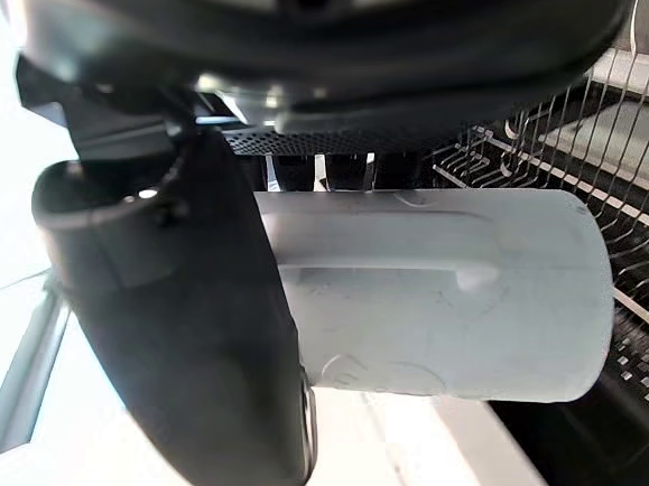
Tell me whether the surface at (362, 362) is closer to the camera than the surface at (186, 43). Reply YES or NO.
Answer:
NO.
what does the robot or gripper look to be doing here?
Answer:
Loading or unloading a dishwasher
From where the camera stands, is the surface at (126, 31) or the surface at (351, 345) closer?
Answer:
The surface at (126, 31).
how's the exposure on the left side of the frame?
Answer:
Badly overexposed, mostly blown out to white
So how far away from us is the cup seen at (437, 314) in this picture?
Answer:
7.9 centimeters.
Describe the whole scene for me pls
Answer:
A black gripper is in the foreground, close to the camera, with a whitish, translucent cylindrical container lying sideways beside it. Wire racks like a dishwasher's are on the right, over a dark area. The left side and the bottom are very bright.
